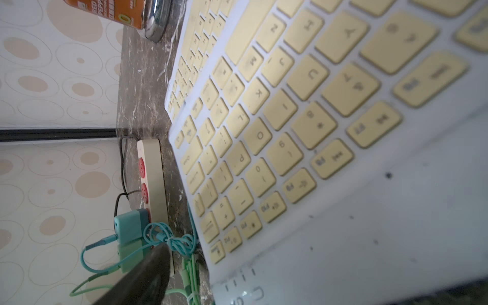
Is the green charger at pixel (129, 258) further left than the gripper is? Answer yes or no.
yes
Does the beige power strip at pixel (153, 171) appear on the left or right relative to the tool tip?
left
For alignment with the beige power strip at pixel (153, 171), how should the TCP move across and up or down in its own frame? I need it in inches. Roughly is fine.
left: 7, then down: 3
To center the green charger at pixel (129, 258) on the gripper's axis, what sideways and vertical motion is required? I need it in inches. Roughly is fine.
left: 7, then down: 7
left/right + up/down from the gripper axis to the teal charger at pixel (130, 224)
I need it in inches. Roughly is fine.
left: 7, then down: 5
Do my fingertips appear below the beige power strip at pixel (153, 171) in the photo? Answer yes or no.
yes
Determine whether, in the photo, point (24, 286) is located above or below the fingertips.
below
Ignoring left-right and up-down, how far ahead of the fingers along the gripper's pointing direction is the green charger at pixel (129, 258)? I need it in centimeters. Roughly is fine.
11
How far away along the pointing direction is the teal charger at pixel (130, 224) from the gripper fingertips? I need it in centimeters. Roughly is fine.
14
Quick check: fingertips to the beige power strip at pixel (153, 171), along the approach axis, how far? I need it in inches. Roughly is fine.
8
